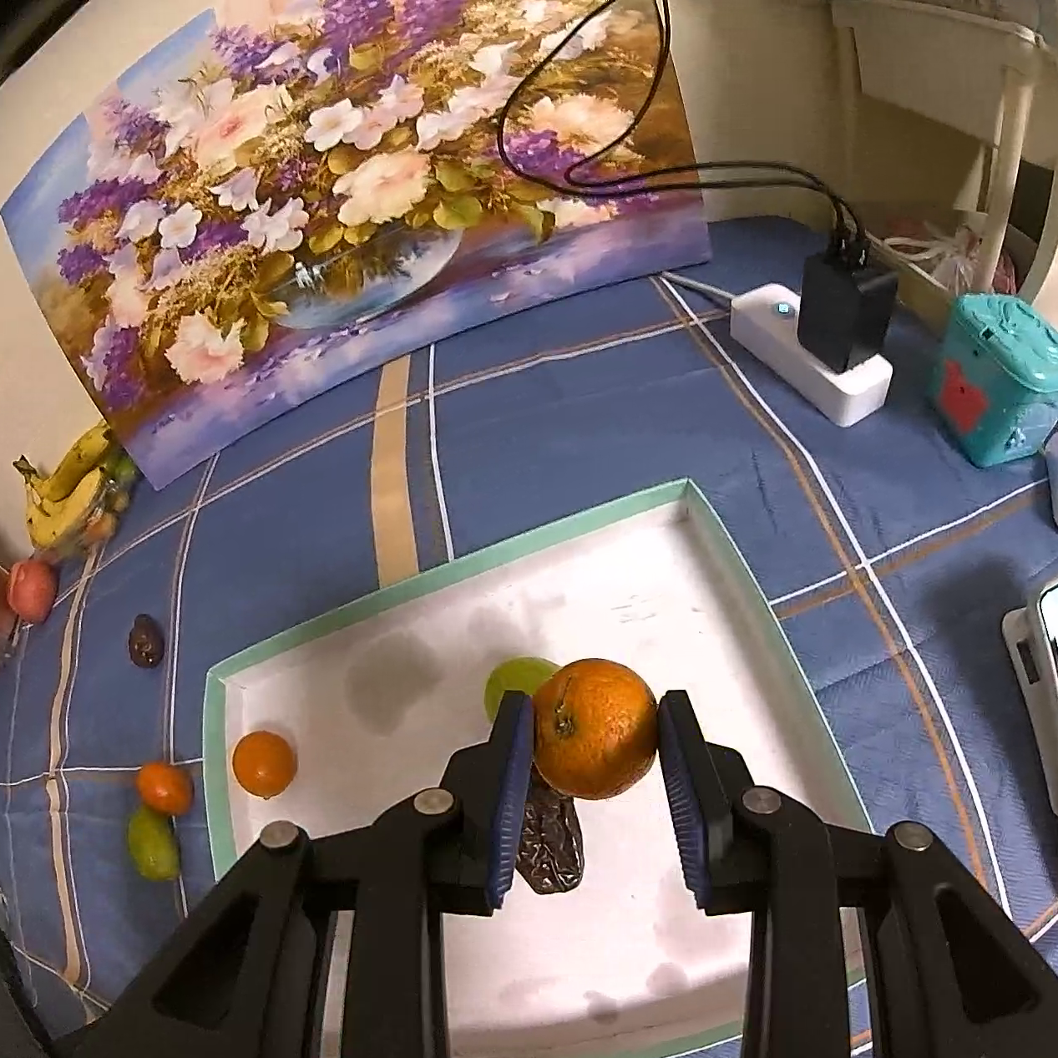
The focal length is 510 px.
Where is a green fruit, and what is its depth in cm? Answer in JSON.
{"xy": [524, 672], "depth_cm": 19.1}
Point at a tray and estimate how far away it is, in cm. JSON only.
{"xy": [608, 974], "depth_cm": 15.8}
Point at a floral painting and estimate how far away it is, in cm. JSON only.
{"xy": [288, 201], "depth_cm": 25.0}
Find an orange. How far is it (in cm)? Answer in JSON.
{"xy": [594, 710], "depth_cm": 10.2}
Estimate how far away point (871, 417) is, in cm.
26.5
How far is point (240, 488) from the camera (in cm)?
33.5
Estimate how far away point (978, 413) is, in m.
0.22
